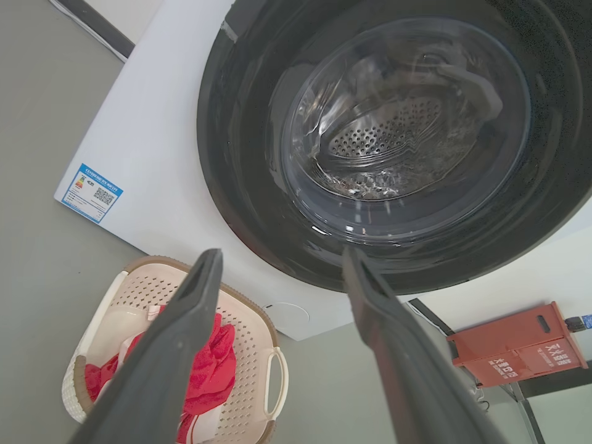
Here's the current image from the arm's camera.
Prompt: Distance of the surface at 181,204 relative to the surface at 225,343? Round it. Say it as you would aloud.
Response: twenty-three centimetres

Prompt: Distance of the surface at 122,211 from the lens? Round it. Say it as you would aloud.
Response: forty-seven centimetres

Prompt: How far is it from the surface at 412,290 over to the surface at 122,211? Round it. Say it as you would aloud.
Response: forty-nine centimetres

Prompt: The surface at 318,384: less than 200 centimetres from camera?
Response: yes

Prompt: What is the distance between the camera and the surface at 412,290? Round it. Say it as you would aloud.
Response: fifty-one centimetres

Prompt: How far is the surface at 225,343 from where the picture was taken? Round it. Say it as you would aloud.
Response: forty-nine centimetres

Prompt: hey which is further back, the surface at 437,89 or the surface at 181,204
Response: the surface at 181,204

